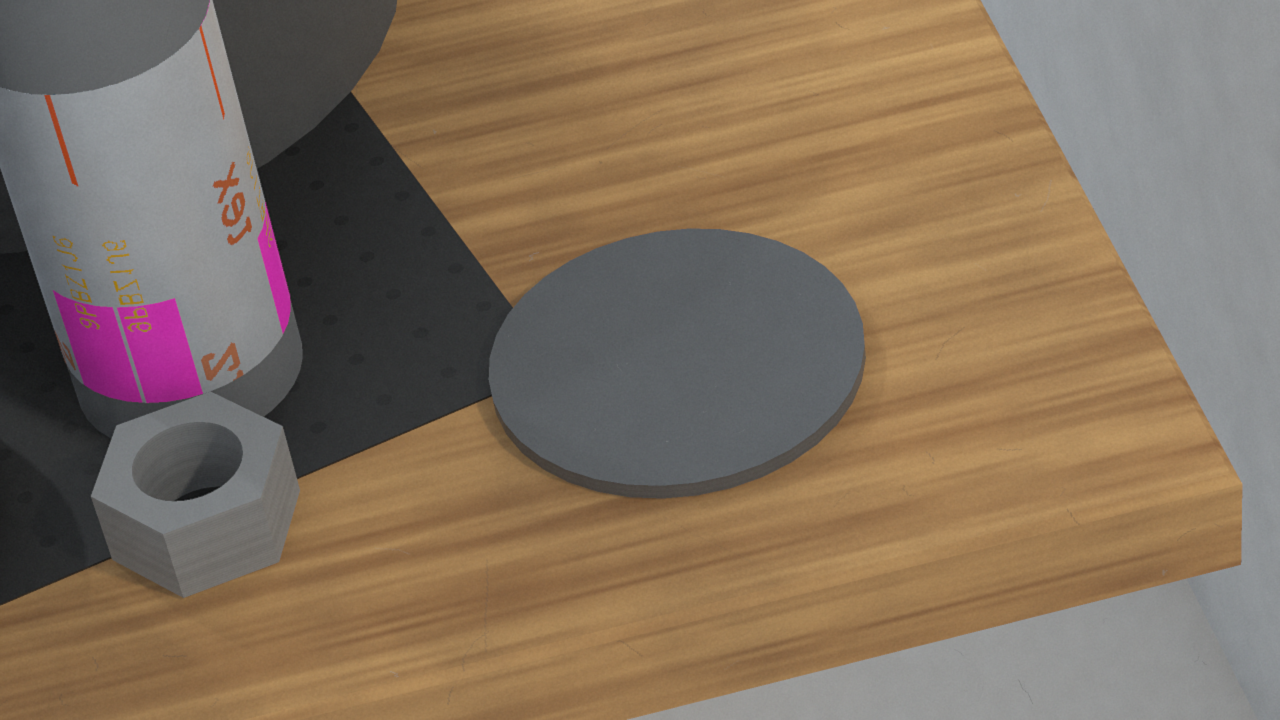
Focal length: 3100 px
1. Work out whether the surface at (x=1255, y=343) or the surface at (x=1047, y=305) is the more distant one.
The surface at (x=1255, y=343).
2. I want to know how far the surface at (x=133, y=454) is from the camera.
About 0.683m.
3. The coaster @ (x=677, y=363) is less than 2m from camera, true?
Yes.
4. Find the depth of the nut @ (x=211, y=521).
About 0.667m.
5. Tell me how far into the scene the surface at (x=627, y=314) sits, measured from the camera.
About 0.723m.
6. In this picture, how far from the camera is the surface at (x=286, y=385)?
About 0.722m.
